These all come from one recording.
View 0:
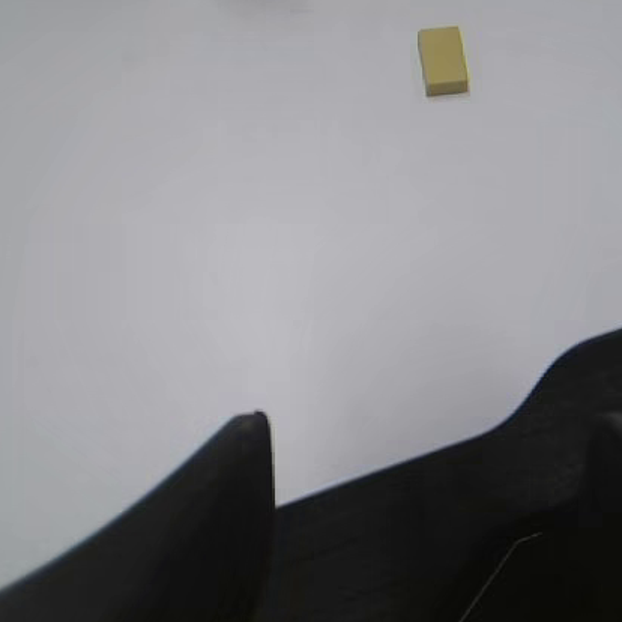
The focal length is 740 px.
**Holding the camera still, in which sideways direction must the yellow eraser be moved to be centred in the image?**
Left.

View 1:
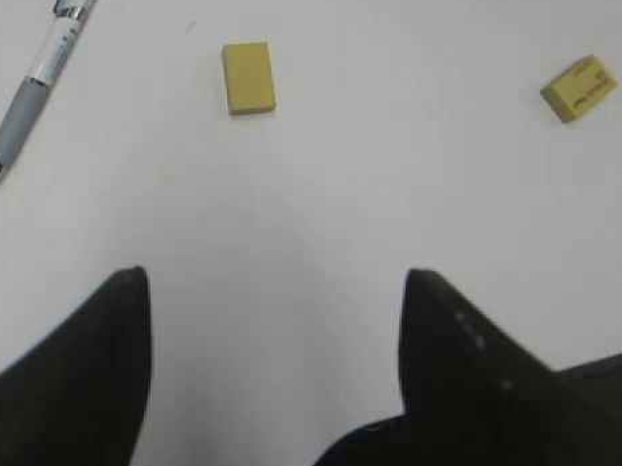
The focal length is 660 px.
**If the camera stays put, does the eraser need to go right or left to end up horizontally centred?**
Left.

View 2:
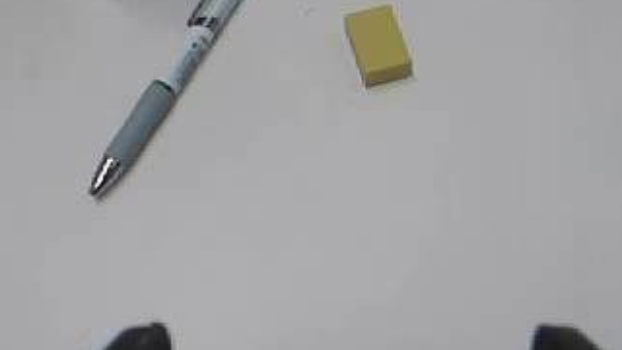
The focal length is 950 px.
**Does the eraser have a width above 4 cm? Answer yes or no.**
No.

